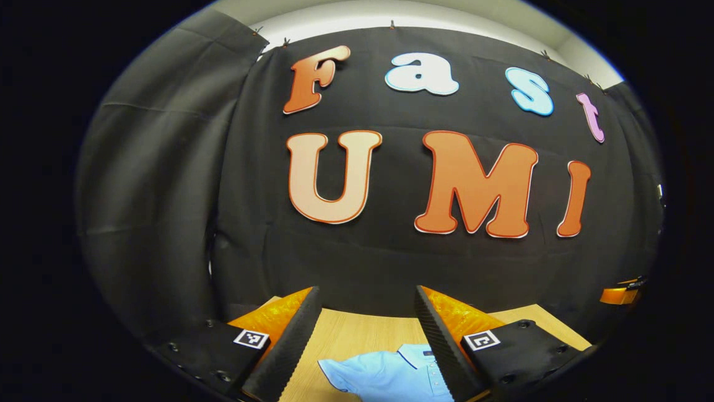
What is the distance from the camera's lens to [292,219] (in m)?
0.632

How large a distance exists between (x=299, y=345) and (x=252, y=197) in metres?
0.671

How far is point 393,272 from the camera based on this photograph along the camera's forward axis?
556mm

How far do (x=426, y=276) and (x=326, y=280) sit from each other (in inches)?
13.01

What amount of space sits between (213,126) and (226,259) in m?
0.543

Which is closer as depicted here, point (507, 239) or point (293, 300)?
point (293, 300)

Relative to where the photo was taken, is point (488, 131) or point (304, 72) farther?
point (304, 72)

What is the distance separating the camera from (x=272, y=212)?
66.1 cm

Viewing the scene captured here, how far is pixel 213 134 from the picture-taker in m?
0.521

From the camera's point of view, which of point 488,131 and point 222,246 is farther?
point 222,246

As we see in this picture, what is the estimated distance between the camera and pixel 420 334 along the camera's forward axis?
0.472 metres

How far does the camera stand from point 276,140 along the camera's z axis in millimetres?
645

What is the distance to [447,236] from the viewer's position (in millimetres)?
511

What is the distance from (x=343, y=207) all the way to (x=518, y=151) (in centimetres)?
55.6

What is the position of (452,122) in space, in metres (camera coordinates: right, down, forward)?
(0.266, -0.256, 0.474)

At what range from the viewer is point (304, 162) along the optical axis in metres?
0.610

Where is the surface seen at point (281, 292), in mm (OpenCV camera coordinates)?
(-305, 406, 665)

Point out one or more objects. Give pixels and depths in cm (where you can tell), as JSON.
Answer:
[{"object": "light blue polo shirt", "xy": [394, 383]}, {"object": "wooden table", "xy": [350, 336], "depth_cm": 47.7}]
